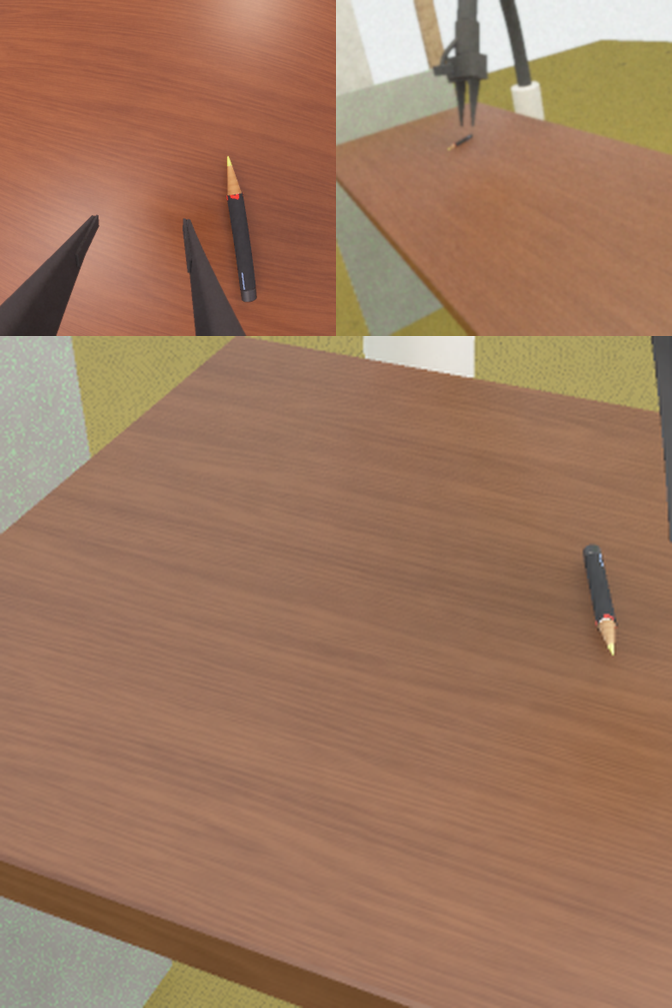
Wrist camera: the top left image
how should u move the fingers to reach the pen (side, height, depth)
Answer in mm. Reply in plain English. Roughly 57 mm to the right, 27 mm down and 31 mm forward.
